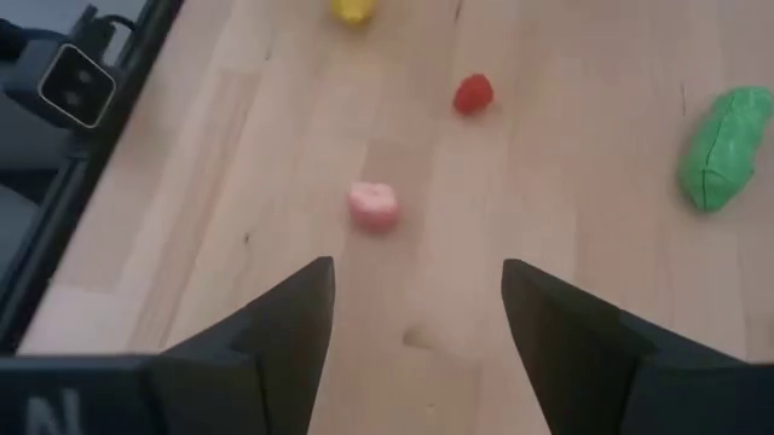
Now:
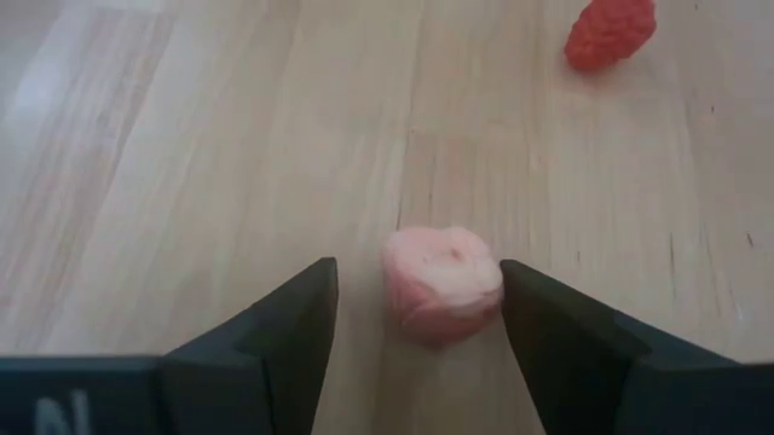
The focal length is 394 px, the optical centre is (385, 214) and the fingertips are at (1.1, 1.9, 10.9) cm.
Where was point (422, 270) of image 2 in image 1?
[360, 197]
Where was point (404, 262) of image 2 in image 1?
[354, 194]
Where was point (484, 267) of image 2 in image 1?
[387, 197]
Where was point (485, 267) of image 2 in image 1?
[388, 197]
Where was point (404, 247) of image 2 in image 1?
[356, 189]
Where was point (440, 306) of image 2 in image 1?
[365, 210]
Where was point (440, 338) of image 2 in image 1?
[372, 230]
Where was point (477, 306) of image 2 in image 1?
[379, 210]
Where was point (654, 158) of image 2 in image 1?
[489, 159]
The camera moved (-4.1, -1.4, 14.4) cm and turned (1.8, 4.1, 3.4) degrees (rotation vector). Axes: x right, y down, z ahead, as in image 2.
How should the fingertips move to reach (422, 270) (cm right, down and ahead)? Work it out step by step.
Match in image 1: (360, 197)
Lens distortion: small
Corrected for the turn = (360, 197) rotated by (-1.8, -4.1, -3.4) degrees = (331, 212)
Shift in x = 331 - 422 = -91 px
Pixels from centre = 331 - 385 = -54 px
Depth = (focal length × move right - pixels from centre × move ahead) / shift = (394 × (-4.1) - (-54) × 14.4) / (-91) = (-1615.4 - (-777.6)) / (-91) = -837.8 / (-91) = 9.2 cm
Right of the camera = (x - centre x) × depth / focal length = (422 - 385) × 9.2 / 394 = 0.9 cm
Down from the camera = (y - centre y) × depth / focal length = (270 - 214) × 9.2 / 394 = 1.3 cm
Offset = (right, down, depth) - fingertips = (0.9, 1.3, 9.2) - (1.1, 1.9, 10.9) = (-0.2, -0.6, -1.7) cm
If I closed now, would that point be between the fingertips? maybe
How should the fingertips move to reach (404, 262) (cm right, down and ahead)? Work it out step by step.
Match in image 1: (354, 194)
Lens distortion: small
Corrected for the turn = (354, 194) rotated by (-1.8, -4.1, -3.4) degrees = (325, 209)
Shift in x = 325 - 404 = -79 px
Pixels from centre = 325 - 385 = -60 px
Depth = (focal length × move right - pixels from centre × move ahead) / shift = (394 × (-4.1) - (-60) × 14.4) / (-79) = (-1615.4 - (-864)) / (-79) = -751.4 / (-79) = 9.5 cm
Right of the camera = (x - centre x) × depth / focal length = (404 - 385) × 9.5 / 394 = 0.5 cm
Down from the camera = (y - centre y) × depth / focal length = (262 - 214) × 9.5 / 394 = 1.2 cm
Offset = (right, down, depth) - fingertips = (0.5, 1.2, 9.5) - (1.1, 1.9, 10.9) = (-0.6, -0.7, -1.4) cm
If I closed now, would that point be between the fingertips? maybe
